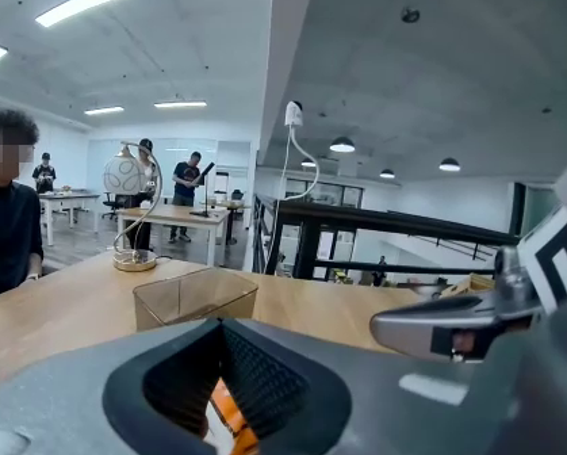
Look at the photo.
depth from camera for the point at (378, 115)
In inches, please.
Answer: 197 inches
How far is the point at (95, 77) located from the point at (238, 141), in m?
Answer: 3.99 meters
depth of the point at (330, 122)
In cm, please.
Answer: 547 centimeters
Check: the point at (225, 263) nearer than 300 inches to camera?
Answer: yes
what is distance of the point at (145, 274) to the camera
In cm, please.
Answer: 52 centimeters
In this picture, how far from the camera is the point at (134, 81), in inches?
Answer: 131 inches
